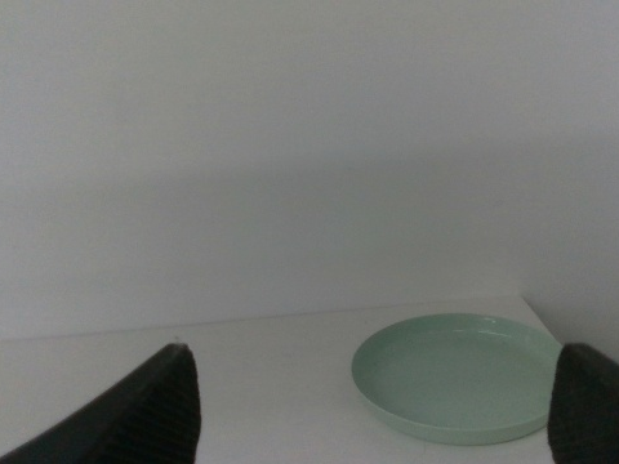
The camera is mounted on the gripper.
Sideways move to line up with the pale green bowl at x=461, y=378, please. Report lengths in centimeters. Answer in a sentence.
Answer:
Compared with the fingertips, the pale green bowl at x=461, y=378 sits off to the side by 9.5cm to the right.
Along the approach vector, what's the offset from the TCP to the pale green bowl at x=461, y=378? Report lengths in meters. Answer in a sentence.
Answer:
The fingertips would come level with the pale green bowl at x=461, y=378 after a forward move of 0.339m.
